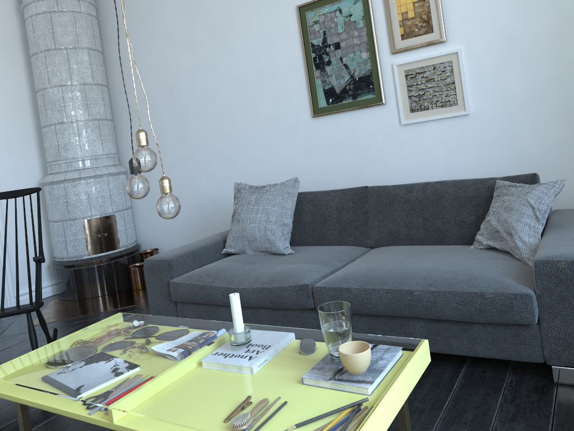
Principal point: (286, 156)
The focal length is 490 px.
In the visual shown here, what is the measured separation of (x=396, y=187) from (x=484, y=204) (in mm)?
511

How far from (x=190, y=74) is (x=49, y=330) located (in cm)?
221

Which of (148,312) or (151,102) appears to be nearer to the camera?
(148,312)

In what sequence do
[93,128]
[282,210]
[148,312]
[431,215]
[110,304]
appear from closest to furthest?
[431,215] → [282,210] → [148,312] → [110,304] → [93,128]

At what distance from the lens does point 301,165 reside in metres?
3.69

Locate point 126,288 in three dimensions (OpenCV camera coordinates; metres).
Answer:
(-1.40, 1.15, 4.32)

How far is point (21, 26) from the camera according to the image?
453 centimetres

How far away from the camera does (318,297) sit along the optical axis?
7.62 feet

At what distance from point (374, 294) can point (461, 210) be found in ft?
2.67

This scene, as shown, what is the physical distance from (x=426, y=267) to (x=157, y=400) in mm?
8671

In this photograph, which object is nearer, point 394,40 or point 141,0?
point 394,40

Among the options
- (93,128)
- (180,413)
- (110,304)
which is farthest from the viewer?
(180,413)

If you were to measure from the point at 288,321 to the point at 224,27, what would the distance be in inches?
95.6

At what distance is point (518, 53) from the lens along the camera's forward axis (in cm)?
285

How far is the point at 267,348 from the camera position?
34.6 feet

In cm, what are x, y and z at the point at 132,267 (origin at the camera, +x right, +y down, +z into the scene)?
(-132, 95, 422)

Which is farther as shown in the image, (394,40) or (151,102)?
(151,102)

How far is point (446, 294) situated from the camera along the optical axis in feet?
6.58

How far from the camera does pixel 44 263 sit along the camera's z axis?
4.46m

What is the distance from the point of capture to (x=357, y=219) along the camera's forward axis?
303cm

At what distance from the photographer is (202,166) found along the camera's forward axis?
420 centimetres

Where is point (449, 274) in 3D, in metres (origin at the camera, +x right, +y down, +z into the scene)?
(0.70, 0.50, 2.12)

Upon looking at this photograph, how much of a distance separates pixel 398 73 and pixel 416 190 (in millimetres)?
823
